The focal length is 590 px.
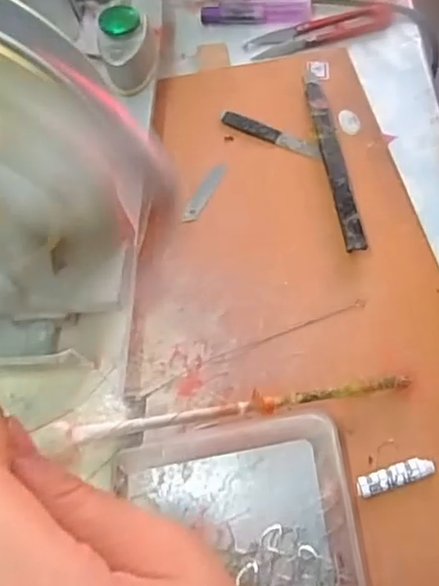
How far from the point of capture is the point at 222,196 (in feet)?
1.144

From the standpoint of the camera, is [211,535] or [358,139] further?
[358,139]

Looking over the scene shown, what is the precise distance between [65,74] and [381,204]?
0.208 m

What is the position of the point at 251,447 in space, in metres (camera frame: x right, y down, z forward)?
(0.018, 0.070, 0.290)

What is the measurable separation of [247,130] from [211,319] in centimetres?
12.5

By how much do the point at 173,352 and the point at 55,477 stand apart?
0.473ft

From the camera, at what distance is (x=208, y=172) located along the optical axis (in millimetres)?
358

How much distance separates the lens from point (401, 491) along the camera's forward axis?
273 mm

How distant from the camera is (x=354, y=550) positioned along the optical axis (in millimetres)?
267

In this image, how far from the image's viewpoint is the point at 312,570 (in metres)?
0.266

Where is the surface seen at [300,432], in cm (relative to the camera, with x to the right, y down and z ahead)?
(4.1, 6.4, 28.9)

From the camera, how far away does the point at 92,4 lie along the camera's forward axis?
1.304 ft

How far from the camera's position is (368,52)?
381mm

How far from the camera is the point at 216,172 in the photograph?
357 mm

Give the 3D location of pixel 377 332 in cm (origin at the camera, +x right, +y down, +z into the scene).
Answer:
(8.5, 2.0, 30.4)

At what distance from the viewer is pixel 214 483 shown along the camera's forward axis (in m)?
0.286

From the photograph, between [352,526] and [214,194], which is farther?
[214,194]

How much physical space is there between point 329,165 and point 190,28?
6.20 inches

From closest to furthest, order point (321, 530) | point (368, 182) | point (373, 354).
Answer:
point (321, 530), point (373, 354), point (368, 182)

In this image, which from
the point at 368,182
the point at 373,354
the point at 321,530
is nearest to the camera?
the point at 321,530

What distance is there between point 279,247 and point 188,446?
0.368 feet

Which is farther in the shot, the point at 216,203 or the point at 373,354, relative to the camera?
the point at 216,203

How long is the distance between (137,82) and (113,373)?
17.7cm
